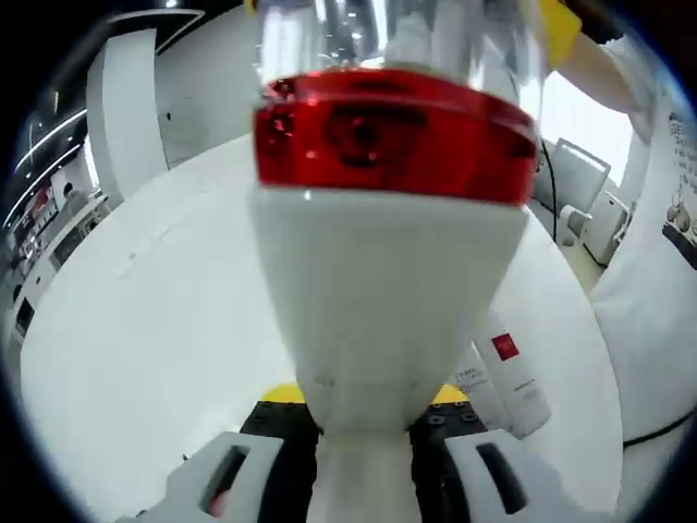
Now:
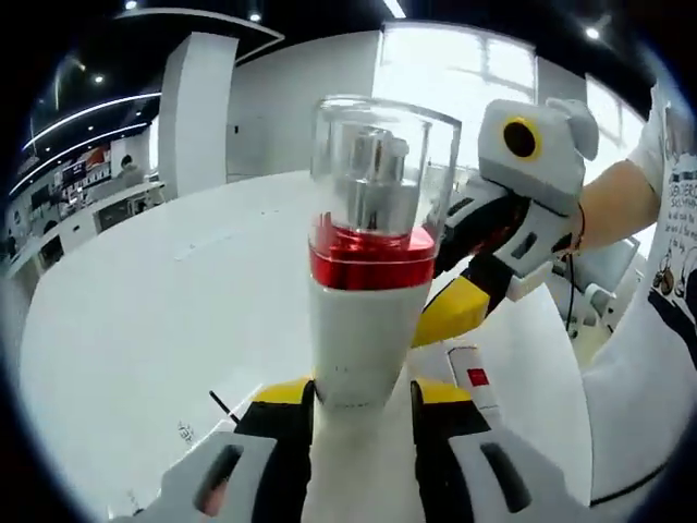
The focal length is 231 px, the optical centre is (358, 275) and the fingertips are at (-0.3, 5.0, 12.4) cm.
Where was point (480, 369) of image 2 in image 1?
[506, 335]
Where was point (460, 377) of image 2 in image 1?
[485, 352]
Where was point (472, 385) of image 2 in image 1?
[499, 357]
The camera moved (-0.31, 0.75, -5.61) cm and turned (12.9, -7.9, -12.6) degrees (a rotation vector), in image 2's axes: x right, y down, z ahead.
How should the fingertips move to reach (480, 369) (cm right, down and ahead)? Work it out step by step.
Same point in image 1: (506, 335)
Lens distortion: significant, but it mostly cancels in the depth
With the camera's turn undone = (506, 335) rotated by (-12.9, 7.9, 12.6) degrees = (549, 449)
Disparity in y = 449 - 369 = 80 px
Pixels from centre = 449 - 275 = 174 px
Depth = (focal length × move down - pixels from centre × move ahead) / disparity = (231 × 0.75 - 174 × (-5.61)) / 80 = (173.25 - (-976.14)) / 80 = 1149.39 / 80 = 14.4 cm
Right of the camera ≈ 9.1 cm
Down from the camera ≈ 7.0 cm
Offset = (right, down, depth) - fingertips = (9.1, 7.0, 14.4) - (-0.3, 5.0, 12.4) = (9.4, 2.0, 2.0) cm
Between the fingers? no
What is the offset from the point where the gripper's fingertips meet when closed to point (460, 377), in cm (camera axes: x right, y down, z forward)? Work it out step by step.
Same point in image 1: (485, 352)
Lens distortion: significant, but it mostly cancels in the depth
With the camera's turn undone = (485, 352) rotated by (-12.9, 7.9, 12.6) degrees = (519, 464)
Disparity in y = 464 - 377 = 87 px
Pixels from centre = 464 - 275 = 189 px
Depth = (focal length × move down - pixels from centre × move ahead) / disparity = (231 × 0.75 - 189 × (-5.61)) / 87 = (173.25 - (-1060.29)) / 87 = 1233.54 / 87 = 14.2 cm
Right of the camera ≈ 7.3 cm
Down from the camera ≈ 7.3 cm
Offset = (right, down, depth) - fingertips = (7.3, 7.3, 14.2) - (-0.3, 5.0, 12.4) = (7.6, 2.3, 1.8) cm
Between the fingers? no
